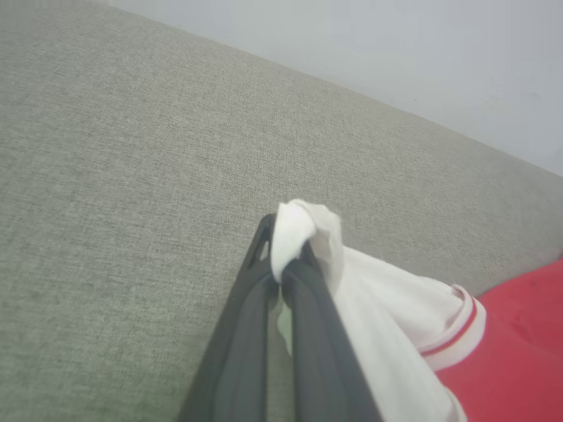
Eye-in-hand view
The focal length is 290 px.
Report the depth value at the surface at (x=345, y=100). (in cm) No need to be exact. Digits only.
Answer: 33
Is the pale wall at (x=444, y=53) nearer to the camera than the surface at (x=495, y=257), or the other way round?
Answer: surface at (x=495, y=257)
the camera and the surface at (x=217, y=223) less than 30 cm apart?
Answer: yes
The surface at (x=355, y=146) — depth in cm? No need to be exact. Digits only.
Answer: 27
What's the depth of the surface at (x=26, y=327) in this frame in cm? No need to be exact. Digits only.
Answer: 11
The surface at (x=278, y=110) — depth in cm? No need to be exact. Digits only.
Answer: 27
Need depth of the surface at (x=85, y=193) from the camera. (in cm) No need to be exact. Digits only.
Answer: 15
